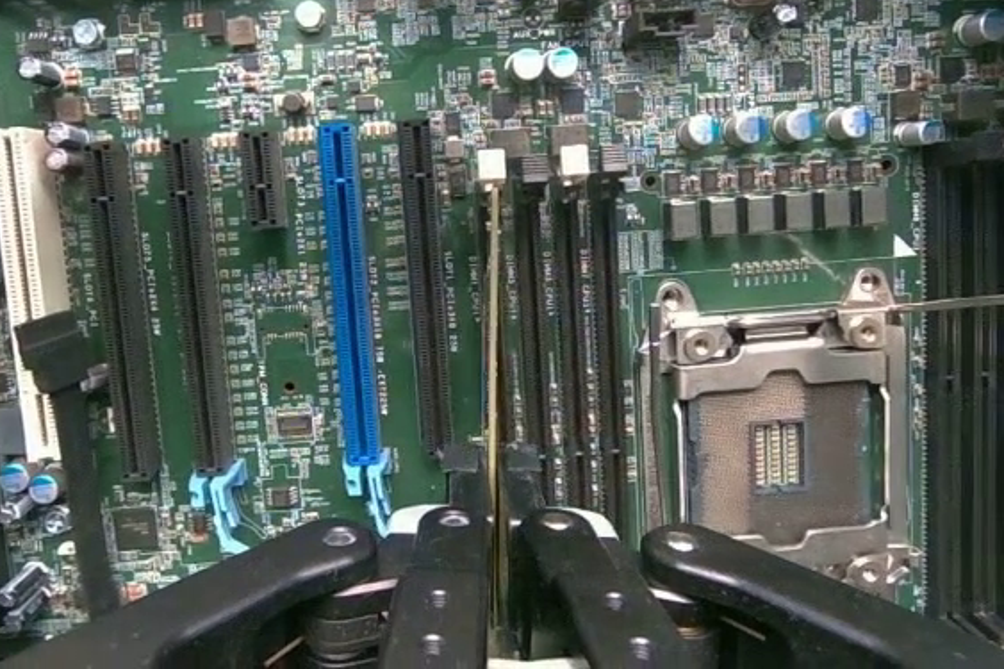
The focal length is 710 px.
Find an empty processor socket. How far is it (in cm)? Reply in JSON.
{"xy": [771, 429], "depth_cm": 19.6}
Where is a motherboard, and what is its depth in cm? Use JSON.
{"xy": [293, 404], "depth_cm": 19.5}
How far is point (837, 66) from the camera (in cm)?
19.0
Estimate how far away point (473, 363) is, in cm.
19.5
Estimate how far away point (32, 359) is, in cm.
16.8
